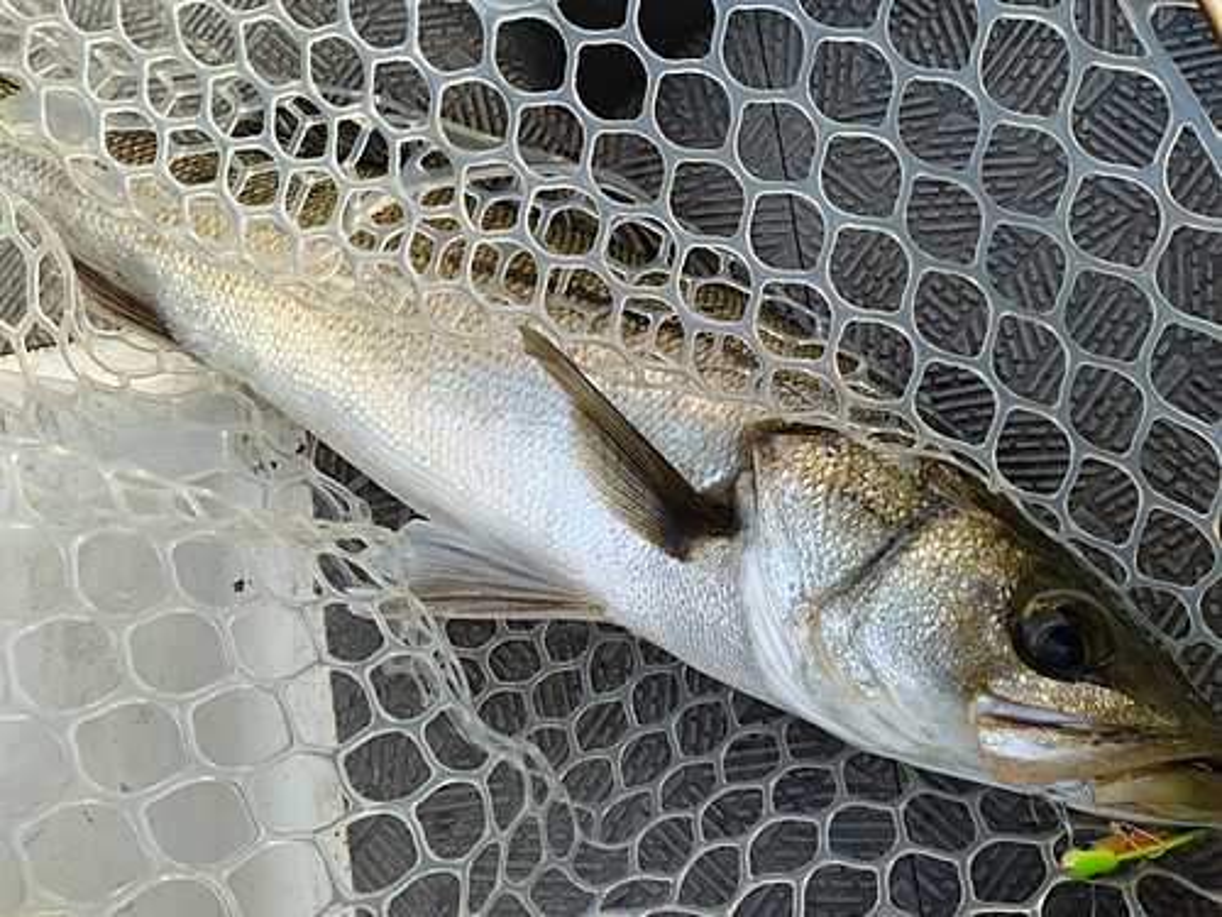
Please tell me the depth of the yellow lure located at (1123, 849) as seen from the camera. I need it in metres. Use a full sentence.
The yellow lure located at (1123, 849) appears at a camera distance of 0.530 m.
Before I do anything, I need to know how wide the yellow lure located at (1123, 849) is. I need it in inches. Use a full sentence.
The true width of the yellow lure located at (1123, 849) is 0.5 in.
